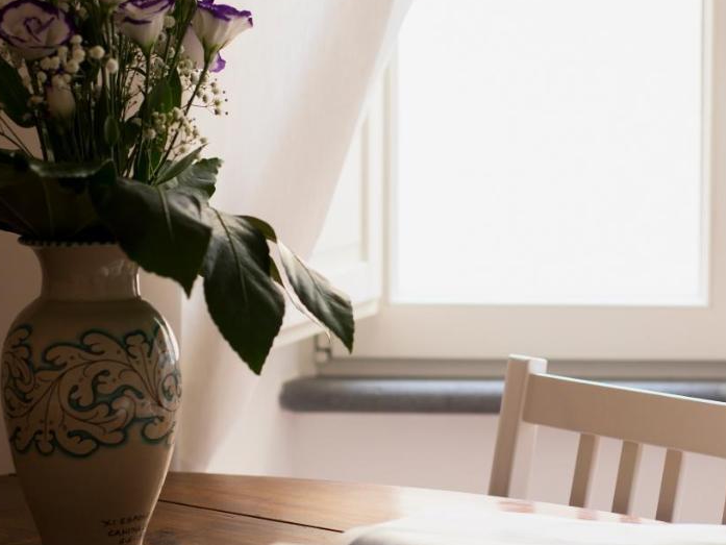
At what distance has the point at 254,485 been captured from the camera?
4.40ft

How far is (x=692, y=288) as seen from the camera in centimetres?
214

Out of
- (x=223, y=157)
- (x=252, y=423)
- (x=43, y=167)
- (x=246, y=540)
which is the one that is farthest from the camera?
(x=252, y=423)

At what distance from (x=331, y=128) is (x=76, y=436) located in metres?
0.75

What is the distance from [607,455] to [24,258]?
92 centimetres

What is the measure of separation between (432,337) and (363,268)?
0.65 feet

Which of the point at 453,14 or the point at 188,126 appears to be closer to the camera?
the point at 188,126

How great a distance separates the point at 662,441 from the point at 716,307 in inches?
34.4

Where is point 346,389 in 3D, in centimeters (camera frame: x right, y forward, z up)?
(-3, 210, -18)

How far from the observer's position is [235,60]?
1553mm

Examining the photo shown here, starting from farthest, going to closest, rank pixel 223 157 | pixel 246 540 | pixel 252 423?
1. pixel 252 423
2. pixel 223 157
3. pixel 246 540

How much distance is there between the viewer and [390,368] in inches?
86.4

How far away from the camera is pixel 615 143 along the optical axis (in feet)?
7.04

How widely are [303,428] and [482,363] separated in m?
0.30

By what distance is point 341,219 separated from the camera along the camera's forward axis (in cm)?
200

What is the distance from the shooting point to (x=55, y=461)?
101 centimetres

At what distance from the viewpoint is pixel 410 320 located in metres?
2.18

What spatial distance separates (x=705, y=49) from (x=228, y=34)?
124 centimetres

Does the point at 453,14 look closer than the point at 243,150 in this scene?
No

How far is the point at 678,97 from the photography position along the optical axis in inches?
83.3

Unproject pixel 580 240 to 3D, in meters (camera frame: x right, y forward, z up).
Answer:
(0.35, 2.17, 0.05)

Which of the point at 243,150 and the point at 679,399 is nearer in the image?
the point at 679,399

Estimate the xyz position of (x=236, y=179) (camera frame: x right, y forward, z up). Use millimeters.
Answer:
(-142, 1559, 105)
